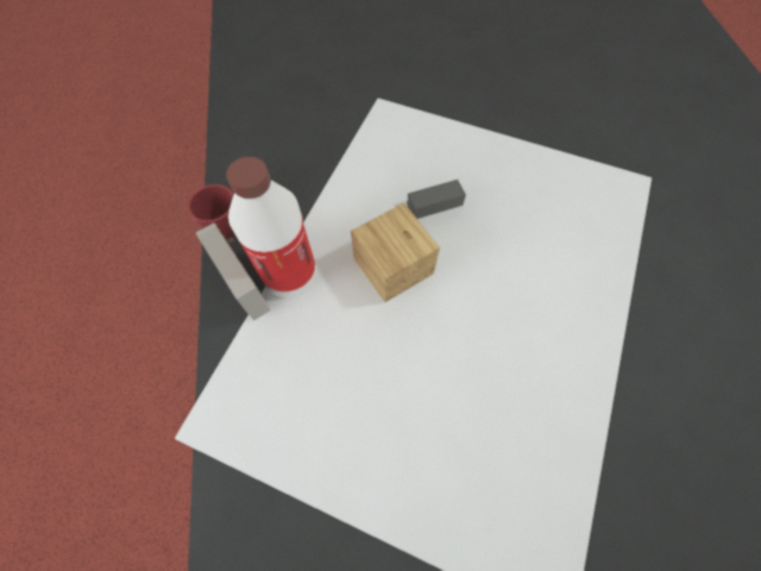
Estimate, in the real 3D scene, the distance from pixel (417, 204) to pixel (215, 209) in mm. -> 233
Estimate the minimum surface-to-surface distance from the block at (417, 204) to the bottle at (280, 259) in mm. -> 125
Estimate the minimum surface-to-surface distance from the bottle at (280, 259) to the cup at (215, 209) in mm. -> 48
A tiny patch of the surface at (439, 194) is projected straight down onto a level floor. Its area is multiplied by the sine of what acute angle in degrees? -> 89
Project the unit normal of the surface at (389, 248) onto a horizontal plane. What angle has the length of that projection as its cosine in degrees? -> 90
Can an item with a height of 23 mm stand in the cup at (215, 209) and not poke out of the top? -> Yes.
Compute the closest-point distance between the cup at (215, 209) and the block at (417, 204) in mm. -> 190
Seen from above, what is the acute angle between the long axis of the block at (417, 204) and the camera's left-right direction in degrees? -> 19
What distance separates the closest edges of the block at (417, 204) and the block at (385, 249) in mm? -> 22
